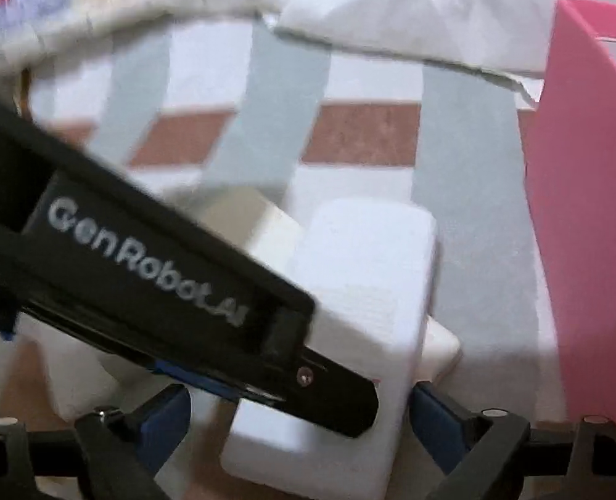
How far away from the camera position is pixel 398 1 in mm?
275

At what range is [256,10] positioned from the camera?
0.324 metres

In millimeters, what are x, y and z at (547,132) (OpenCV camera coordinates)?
(104, -53, 177)

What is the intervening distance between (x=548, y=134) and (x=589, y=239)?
2.33 inches

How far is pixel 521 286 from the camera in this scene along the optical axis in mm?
193

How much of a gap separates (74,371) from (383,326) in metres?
0.160

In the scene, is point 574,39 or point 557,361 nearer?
point 574,39

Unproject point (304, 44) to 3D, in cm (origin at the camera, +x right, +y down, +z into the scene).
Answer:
(-0.2, -16.1, 33.4)

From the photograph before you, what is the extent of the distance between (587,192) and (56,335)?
260 millimetres

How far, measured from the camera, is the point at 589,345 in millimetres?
137

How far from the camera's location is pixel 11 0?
293 mm

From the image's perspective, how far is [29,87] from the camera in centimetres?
38.2

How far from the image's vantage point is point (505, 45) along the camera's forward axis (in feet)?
0.871

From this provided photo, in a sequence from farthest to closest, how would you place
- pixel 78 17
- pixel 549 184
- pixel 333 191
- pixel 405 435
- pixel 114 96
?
pixel 114 96 > pixel 78 17 > pixel 333 191 > pixel 549 184 > pixel 405 435

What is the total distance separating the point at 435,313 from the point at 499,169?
4.02 inches

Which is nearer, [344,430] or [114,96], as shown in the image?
[344,430]

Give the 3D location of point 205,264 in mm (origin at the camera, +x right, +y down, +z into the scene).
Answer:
(-16, 2, 69)

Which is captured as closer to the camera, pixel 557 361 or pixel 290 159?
pixel 557 361

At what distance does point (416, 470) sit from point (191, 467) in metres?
0.090

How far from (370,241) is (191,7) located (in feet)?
0.913

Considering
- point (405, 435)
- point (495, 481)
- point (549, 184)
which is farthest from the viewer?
point (549, 184)

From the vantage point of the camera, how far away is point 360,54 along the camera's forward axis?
324mm

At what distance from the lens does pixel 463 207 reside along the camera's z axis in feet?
0.747
